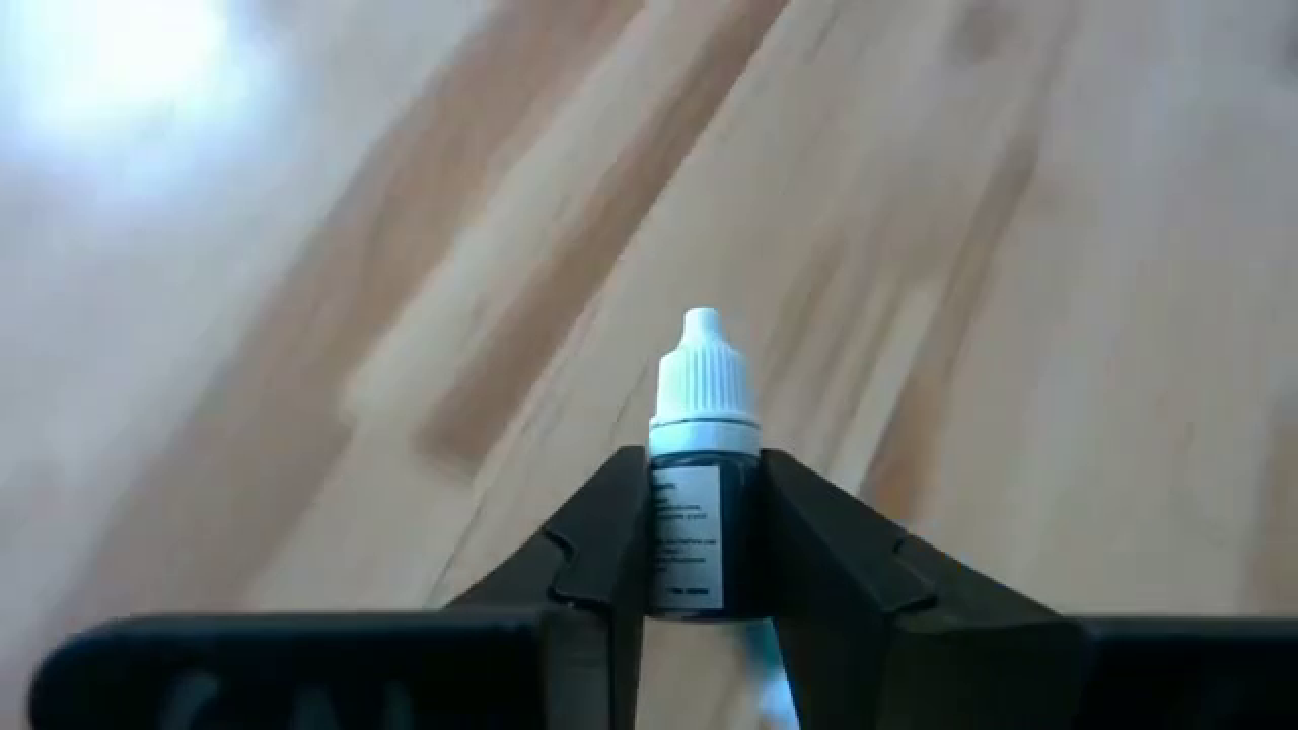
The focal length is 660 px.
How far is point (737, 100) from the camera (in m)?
0.21
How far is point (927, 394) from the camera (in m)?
0.18
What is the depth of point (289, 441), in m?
0.17
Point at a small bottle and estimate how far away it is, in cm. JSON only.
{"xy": [704, 434], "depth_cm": 10.0}
